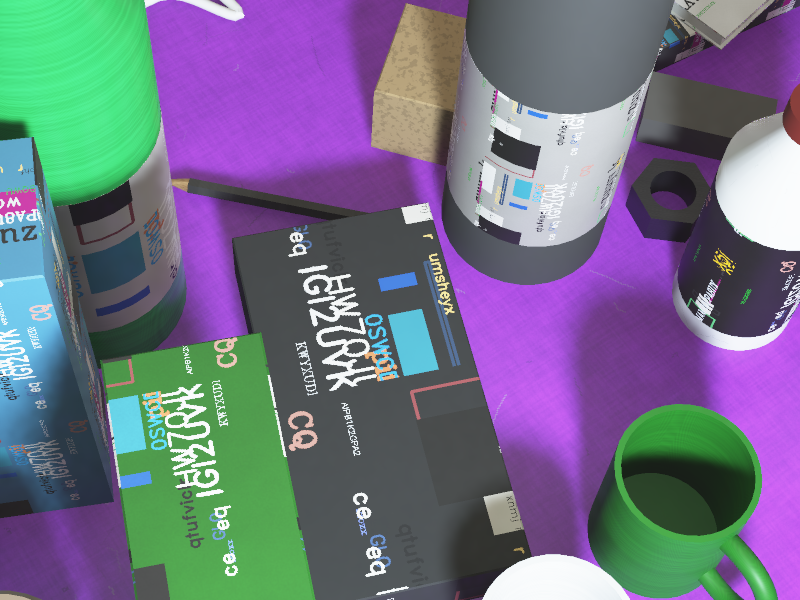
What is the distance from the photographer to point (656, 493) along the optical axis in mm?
772

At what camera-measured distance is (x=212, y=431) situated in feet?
1.793

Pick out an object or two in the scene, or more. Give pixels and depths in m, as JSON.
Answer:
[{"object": "box", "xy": [419, 85], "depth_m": 0.822}, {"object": "pencil", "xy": [263, 199], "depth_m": 0.837}]

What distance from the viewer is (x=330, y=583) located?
708 millimetres

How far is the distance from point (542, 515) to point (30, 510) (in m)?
0.246

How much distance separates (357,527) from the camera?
28.39 inches

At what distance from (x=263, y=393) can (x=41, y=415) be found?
0.495 ft

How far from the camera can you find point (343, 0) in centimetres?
91.4

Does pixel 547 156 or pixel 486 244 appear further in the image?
pixel 486 244

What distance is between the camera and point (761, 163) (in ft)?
2.314

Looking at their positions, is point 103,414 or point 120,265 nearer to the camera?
point 120,265

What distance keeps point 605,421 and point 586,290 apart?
0.075m

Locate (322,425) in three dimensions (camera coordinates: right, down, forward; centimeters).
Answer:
(-3.7, 5.9, 74.5)

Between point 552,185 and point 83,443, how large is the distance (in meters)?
0.247

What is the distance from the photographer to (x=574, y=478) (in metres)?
0.778

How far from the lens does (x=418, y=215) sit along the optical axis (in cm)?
80.3

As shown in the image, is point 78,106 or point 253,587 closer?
point 253,587

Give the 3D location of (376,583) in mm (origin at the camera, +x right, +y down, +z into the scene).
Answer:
(-11, 128, 709)
